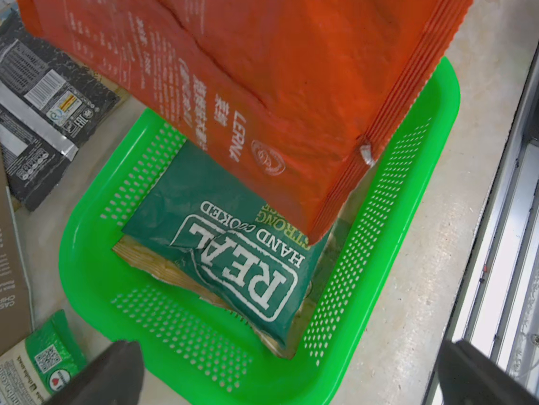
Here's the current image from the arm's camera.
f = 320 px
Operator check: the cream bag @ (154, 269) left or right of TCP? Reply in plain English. For alignment with the cream bag @ (154, 269), the direction of travel is left.
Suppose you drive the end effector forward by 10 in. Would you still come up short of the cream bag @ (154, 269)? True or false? False.
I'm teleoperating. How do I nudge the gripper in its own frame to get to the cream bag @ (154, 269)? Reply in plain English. The TCP reaches the cream bag @ (154, 269) after a tool-frame translation of 4.9 in left, 5.6 in down and 7.0 in forward.
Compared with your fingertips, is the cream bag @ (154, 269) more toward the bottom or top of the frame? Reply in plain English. The cream bag @ (154, 269) is closer to the top edge than the fingertips.
